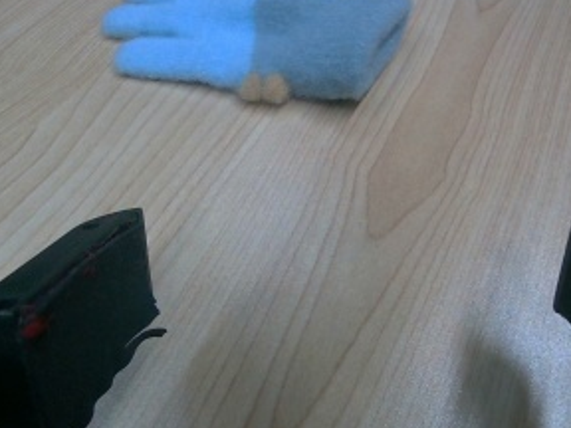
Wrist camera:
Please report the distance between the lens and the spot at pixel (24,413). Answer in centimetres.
About 6.2 cm
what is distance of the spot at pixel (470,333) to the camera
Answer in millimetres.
About 106 mm
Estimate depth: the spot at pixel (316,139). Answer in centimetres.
About 14.9 cm
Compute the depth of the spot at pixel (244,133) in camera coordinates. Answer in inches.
About 6.0 in
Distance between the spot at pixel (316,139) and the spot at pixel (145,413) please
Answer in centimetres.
About 9.6 cm
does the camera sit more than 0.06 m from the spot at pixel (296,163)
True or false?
True
